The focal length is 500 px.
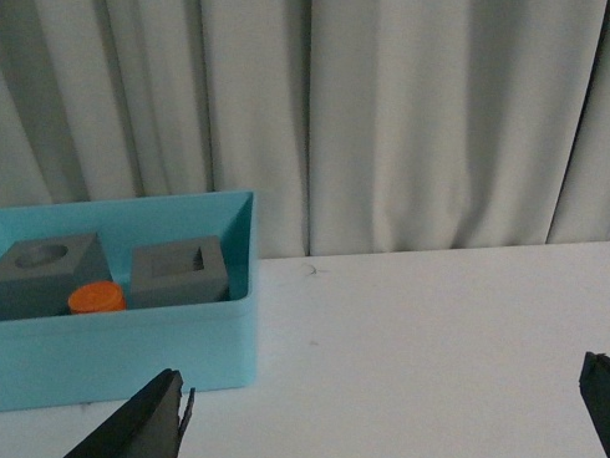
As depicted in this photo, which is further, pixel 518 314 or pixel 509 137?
pixel 509 137

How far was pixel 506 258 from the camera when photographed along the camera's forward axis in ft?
2.050

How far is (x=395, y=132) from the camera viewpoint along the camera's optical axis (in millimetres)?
574

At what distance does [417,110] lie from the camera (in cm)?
56.6

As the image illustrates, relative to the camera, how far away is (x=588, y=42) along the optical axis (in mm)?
508

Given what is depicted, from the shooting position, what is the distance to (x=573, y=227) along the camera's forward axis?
63.9cm

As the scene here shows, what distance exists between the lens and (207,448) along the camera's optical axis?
0.392 m

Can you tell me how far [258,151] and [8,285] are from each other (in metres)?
0.290

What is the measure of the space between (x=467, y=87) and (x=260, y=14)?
237mm

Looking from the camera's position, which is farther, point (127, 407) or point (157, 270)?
point (157, 270)

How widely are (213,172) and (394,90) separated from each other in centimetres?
22.7

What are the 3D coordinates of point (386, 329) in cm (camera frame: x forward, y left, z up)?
(51.4, -8.6, -10.6)

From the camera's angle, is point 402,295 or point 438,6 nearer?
point 438,6

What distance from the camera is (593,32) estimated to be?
503 mm

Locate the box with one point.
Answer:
[85,356]

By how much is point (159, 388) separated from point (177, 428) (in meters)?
0.013

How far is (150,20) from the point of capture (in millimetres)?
498

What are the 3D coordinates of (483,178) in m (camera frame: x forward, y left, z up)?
(0.608, -0.221, 0.062)
